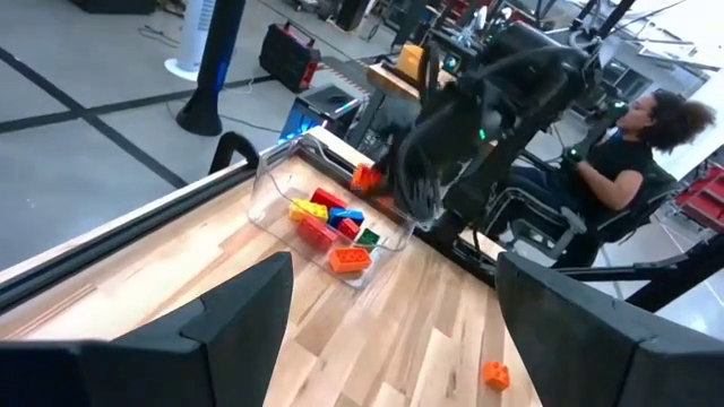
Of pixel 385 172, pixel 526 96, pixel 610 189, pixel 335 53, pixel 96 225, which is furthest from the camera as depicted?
pixel 335 53

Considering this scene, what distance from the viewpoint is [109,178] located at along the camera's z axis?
1595 millimetres

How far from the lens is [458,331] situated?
0.61m

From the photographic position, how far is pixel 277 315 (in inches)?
3.57

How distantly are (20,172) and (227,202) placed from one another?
141.1 cm

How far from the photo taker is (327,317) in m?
0.51

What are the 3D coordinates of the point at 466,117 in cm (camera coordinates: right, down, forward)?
(10.1, -8.9, 36.3)

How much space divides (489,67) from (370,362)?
384 millimetres

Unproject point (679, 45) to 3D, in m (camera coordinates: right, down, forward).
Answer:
(3.588, -1.835, 4.135)

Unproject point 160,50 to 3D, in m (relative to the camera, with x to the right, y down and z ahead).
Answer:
(-1.506, -1.154, 2.677)

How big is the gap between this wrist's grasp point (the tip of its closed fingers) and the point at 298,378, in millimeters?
373

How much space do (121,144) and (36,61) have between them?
75.8 cm

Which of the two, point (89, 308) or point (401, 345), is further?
point (401, 345)

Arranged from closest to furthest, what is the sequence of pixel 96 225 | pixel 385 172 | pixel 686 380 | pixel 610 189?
pixel 686 380 → pixel 385 172 → pixel 96 225 → pixel 610 189

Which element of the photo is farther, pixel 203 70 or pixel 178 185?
pixel 203 70

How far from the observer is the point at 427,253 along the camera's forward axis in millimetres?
738

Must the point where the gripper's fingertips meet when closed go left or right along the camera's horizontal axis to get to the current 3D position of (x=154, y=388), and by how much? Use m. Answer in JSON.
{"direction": "left", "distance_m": 0.037}

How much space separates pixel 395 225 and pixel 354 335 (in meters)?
0.30

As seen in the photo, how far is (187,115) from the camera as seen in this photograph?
2.11 meters

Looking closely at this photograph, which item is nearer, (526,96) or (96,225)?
(526,96)

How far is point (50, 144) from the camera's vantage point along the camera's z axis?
158.8 cm

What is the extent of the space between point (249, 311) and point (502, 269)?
0.07 m

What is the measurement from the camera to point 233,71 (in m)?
2.98

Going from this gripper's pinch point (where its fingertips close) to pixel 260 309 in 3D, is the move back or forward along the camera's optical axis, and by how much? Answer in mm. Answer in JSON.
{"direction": "back", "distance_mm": 29}

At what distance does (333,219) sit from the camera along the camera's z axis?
633 millimetres

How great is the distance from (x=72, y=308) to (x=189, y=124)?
6.499 ft

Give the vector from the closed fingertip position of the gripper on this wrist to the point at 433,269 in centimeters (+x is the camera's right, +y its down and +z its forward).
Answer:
(12.4, 10.2, 59.8)
